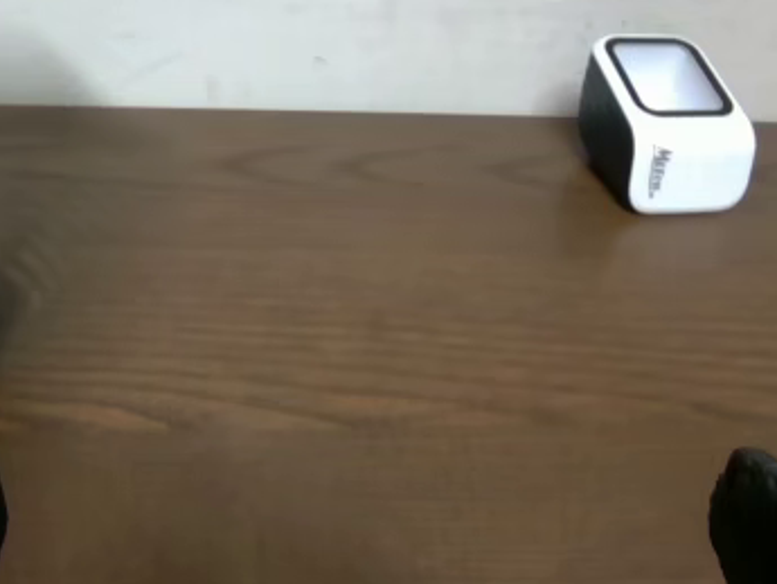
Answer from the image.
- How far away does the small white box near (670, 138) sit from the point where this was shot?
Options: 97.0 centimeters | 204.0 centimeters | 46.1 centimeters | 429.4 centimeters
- 46.1 centimeters
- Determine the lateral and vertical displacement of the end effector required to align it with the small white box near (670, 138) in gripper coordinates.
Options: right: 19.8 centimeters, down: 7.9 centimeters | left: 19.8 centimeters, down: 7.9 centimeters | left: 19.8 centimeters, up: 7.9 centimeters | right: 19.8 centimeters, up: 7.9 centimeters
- right: 19.8 centimeters, down: 7.9 centimeters
